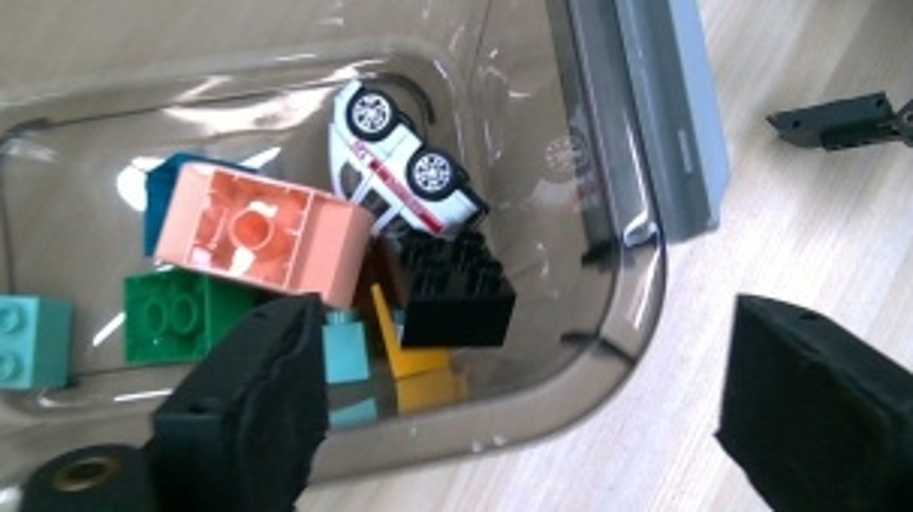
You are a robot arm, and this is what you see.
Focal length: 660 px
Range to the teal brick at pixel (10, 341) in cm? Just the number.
22.2
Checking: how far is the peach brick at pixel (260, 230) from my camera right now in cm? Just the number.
19.6
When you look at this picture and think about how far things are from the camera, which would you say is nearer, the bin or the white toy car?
white toy car
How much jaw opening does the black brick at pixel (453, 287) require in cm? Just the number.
3.0
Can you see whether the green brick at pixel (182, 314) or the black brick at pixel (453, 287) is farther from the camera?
green brick
